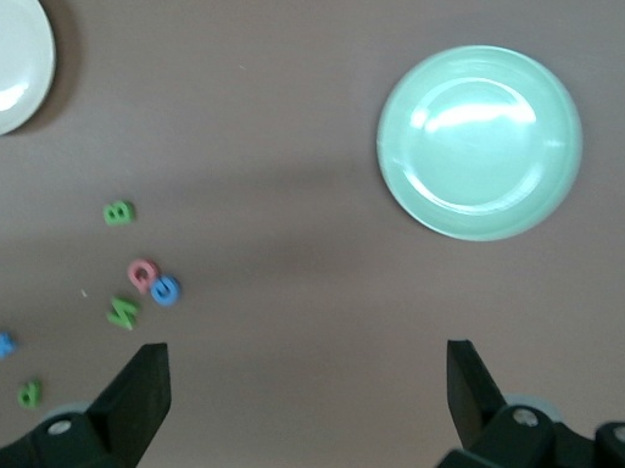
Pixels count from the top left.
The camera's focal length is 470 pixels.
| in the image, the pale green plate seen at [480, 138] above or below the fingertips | above |
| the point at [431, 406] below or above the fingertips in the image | below |
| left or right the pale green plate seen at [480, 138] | right |
